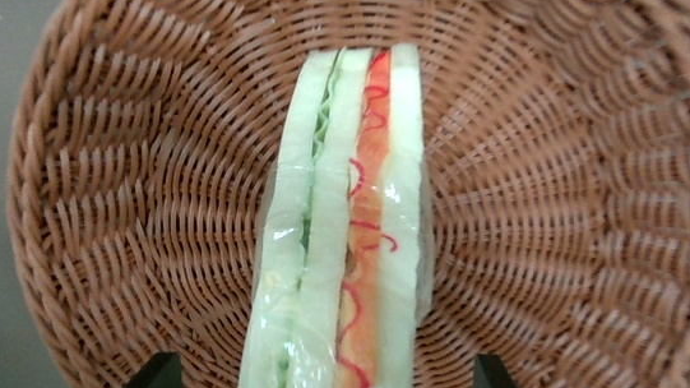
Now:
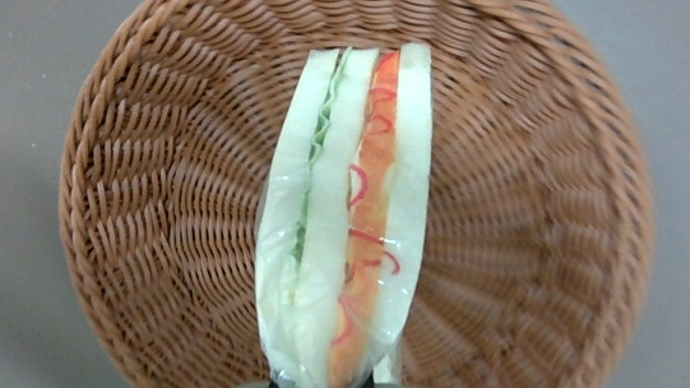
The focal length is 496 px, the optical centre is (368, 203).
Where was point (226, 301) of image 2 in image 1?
[212, 307]
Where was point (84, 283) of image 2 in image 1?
[35, 277]
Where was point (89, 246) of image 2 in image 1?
[45, 231]
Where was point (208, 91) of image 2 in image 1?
[209, 47]
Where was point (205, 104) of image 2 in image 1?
[205, 63]
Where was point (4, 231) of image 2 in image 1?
out of view
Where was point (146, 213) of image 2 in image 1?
[120, 194]
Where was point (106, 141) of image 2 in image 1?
[76, 96]
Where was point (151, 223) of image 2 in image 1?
[125, 207]
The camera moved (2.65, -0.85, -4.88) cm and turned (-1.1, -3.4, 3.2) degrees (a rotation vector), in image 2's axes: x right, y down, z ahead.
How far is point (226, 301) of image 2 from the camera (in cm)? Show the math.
Match in image 1: (212, 307)
Lens distortion: small
Without the rotation = (212, 307) rotated by (1.1, 3.4, -3.2) degrees = (250, 303)
Disparity in x = 250 - 226 = 24 px
Pixels from centre = 250 - 368 = -118 px
Depth = (focal length * move right - pixels from centre * move ahead) / disparity = (496 * 2.65 - (-118) * (-4.88)) / 24 = (1314.4 - 575.84) / 24 = 738.56 / 24 = 30.8 cm
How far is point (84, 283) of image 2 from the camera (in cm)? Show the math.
Match in image 1: (35, 277)
Lens distortion: small
Without the rotation = (35, 277) rotated by (1.1, 3.4, -3.2) degrees = (81, 282)
Disparity in x = 81 - 84 = -3 px, too small to triangulate
Depth by eye ≈ 26.5 cm
